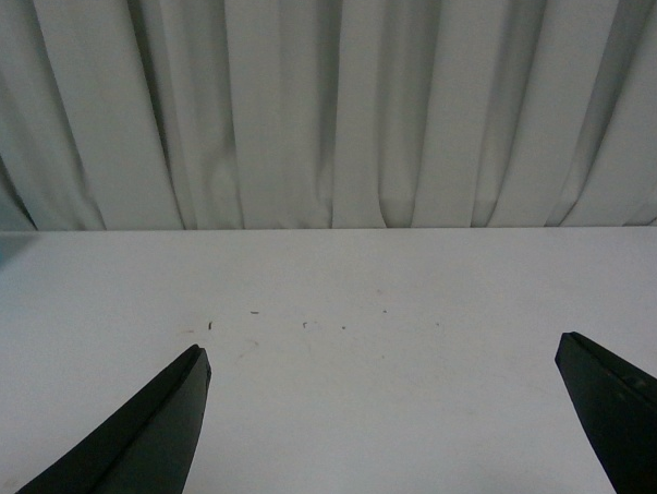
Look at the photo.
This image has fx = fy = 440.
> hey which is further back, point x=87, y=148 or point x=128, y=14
My answer is point x=87, y=148.
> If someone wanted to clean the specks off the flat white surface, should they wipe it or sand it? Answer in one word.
Wipe
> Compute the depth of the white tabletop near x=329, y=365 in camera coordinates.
43.9 cm, roughly.
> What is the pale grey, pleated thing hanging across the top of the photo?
A curtain
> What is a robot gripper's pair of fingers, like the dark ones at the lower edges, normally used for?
They are used to grasp and hold objects.
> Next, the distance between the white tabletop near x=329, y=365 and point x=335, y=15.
Around 39.6 cm.
